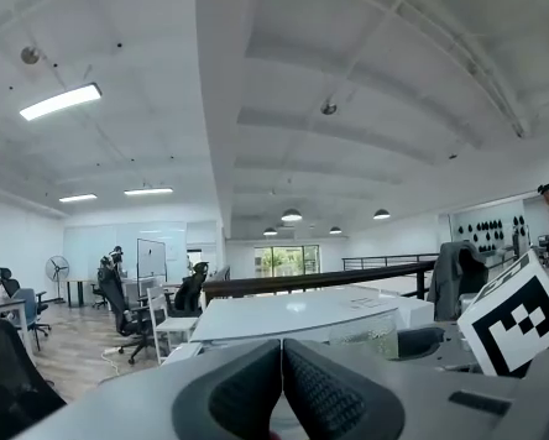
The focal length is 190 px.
[request] From where this photo was taken, how far away is the point at (199, 153)? No need to be exact.
[reply] About 17ft
[request] What's the depth of the point at (260, 113) in this frame? No need to be exact.
[reply] About 13ft
[request] quick check: the point at (135, 216) or the point at (261, 137) closer to cam?
[reply] The point at (261, 137)
[request] Which is farther out, the point at (209, 93) or the point at (381, 193)?
[reply] The point at (381, 193)
[request] Tell me the distance from the viewpoint to the point at (451, 294). No need to be exact.
[reply] About 4ft
